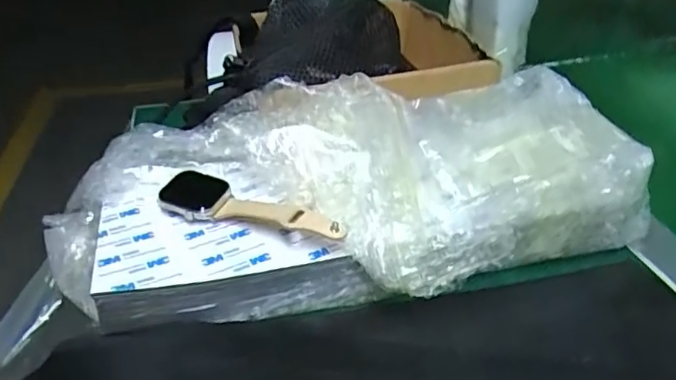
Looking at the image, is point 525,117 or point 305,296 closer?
point 305,296

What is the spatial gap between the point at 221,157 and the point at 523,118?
223mm

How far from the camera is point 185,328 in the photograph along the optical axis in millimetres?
318

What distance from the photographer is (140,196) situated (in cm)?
37.3

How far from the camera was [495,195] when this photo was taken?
32.8 cm

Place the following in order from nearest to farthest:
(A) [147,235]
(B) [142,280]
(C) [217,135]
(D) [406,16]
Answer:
(B) [142,280], (A) [147,235], (C) [217,135], (D) [406,16]

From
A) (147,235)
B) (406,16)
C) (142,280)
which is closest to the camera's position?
(142,280)

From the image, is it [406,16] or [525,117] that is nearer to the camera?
[525,117]

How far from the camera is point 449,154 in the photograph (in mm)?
392

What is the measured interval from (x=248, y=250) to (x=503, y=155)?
18.6 centimetres

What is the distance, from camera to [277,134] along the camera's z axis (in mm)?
376

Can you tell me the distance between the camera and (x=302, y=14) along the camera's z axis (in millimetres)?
452

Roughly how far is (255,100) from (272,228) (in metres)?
0.11

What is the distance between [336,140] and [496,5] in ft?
0.82

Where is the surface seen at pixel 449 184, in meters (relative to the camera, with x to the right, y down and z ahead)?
(0.075, -0.004, 0.375)

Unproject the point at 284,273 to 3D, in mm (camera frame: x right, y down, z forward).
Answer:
(-31, 49, 324)

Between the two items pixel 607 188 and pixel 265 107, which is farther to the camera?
pixel 265 107

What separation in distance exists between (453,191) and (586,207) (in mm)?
82

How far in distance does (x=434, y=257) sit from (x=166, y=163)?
0.656 feet

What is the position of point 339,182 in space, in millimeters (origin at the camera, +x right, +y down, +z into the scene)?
(1, -5, 350)

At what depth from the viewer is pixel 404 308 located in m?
0.33

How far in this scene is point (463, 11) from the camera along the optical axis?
1.875 feet

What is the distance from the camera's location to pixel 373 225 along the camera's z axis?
0.32 m
